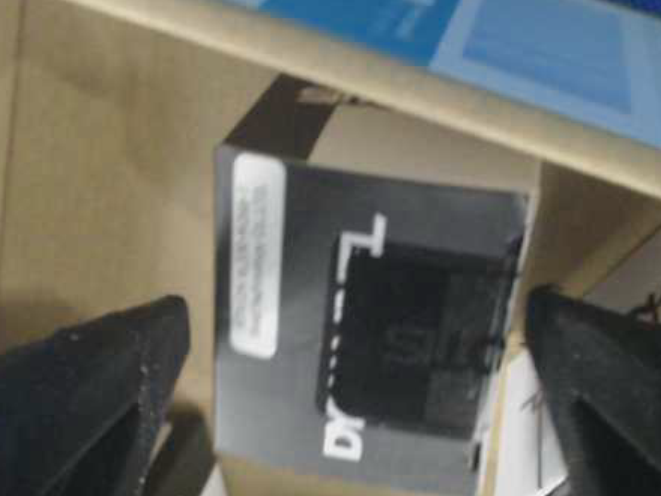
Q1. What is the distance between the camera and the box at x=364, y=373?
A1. It's 156 mm away.

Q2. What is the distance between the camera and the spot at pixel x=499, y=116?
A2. It's 116 mm away.

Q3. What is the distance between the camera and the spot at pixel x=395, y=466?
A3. It's 163 mm away.

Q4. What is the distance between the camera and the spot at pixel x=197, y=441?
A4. It's 232 mm away.

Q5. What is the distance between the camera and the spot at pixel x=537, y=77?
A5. It's 127 mm away.

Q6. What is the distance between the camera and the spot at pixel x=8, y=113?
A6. It's 208 mm away.

